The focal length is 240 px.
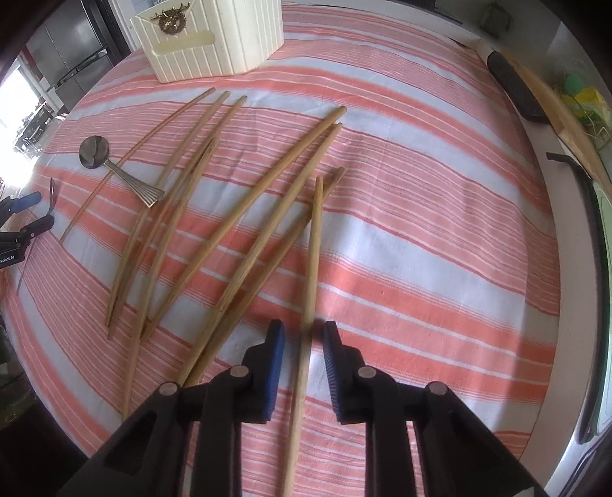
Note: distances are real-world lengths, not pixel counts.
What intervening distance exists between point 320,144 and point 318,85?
0.285 feet

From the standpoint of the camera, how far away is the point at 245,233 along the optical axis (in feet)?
0.464

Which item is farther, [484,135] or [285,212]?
[484,135]

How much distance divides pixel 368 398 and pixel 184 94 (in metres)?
0.307

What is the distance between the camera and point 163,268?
137mm

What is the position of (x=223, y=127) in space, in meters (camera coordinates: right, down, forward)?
(-0.066, -0.116, 0.167)

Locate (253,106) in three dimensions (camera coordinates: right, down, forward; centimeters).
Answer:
(-4.3, -14.1, 17.3)

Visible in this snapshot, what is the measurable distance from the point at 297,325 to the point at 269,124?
154mm

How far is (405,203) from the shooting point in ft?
0.469

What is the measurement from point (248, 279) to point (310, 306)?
3.9 cm

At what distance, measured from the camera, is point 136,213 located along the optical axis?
5.88 inches

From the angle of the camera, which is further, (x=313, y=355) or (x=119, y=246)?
(x=119, y=246)

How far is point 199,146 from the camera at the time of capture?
0.162m

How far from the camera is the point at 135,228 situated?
0.471 feet

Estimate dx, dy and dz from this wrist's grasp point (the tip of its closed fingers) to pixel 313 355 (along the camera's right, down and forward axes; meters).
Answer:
(0.005, 0.013, -0.009)

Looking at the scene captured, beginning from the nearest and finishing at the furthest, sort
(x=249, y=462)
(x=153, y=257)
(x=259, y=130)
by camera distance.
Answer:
1. (x=249, y=462)
2. (x=153, y=257)
3. (x=259, y=130)

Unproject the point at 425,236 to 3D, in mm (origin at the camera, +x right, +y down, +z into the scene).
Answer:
(80, -18, 137)

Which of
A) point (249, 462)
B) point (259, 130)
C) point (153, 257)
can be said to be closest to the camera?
point (249, 462)

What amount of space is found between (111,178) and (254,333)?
205 millimetres

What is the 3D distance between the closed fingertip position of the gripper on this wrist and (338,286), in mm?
31

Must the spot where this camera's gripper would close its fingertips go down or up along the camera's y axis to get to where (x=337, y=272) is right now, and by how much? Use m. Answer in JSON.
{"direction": "up", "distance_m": 0.032}

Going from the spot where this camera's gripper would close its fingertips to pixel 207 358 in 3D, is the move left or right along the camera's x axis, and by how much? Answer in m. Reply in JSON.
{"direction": "left", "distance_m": 0.056}

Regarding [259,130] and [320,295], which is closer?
[320,295]

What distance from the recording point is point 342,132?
0.530 ft

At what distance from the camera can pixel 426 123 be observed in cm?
16.5

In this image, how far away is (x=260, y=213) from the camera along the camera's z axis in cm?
14.5

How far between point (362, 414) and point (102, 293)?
19.0 centimetres
